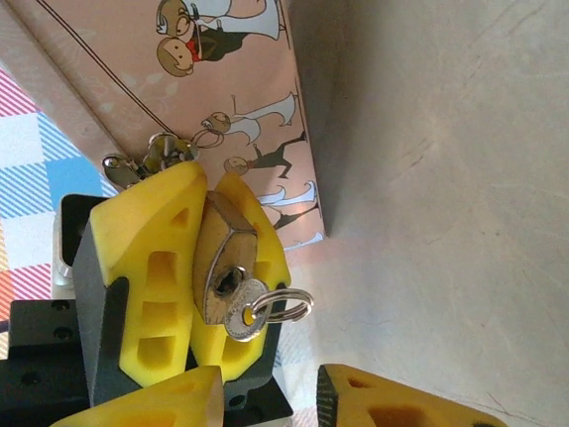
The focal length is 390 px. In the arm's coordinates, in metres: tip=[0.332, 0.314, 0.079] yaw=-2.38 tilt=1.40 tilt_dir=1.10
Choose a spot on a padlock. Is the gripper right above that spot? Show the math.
Padlock: pixel (217, 253)
Spot straight below the gripper: (514, 338)
Error right in the picture ≈ -0.029 m
Error up in the picture ≈ 0.017 m
Picture right, in the arm's axes = (cos(yaw), sin(yaw)) = (cos(-2.38), sin(-2.38)) = (-0.724, -0.690)
Picture up, in the arm's axes = (-sin(yaw), cos(yaw)) = (0.690, -0.724)
Move = error right · picture right + error up · picture up = -0.029 · (-0.724, -0.690) + 0.017 · (0.690, -0.724) = (0.033, 0.008) m
Goal = tip + move = (0.332, 0.314) + (0.033, 0.008) = (0.365, 0.322) m
Length of the move = √(0.033² + 0.008²) = 0.034 m
Lined up (within 0.02 m)? 0.034 ≥ 0.02, so no
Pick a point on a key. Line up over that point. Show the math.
Key: pixel (245, 319)
Spot straight below the gripper: (514, 338)
Error right in the picture ≈ -0.023 m
Error up in the picture ≈ -0.006 m (as if seen from straight overhead; perspective puts the point's pixel above the landing spot)
Picture right, in the arm's axes = (cos(yaw), sin(yaw)) = (cos(-2.38), sin(-2.38)) = (-0.724, -0.690)
Picture up, in the arm's axes = (-sin(yaw), cos(yaw)) = (0.690, -0.724)
Move = error right · picture right + error up · picture up = -0.023 · (-0.724, -0.690) + (-0.006) · (0.690, -0.724) = (0.013, 0.020) m
Goal = tip + move = (0.332, 0.314) + (0.013, 0.020) = (0.345, 0.334) m
Length of the move = √(0.013² + 0.020²) = 0.024 m
Lined up before moving (within 0.02 m)? 0.024 ≥ 0.02, so no
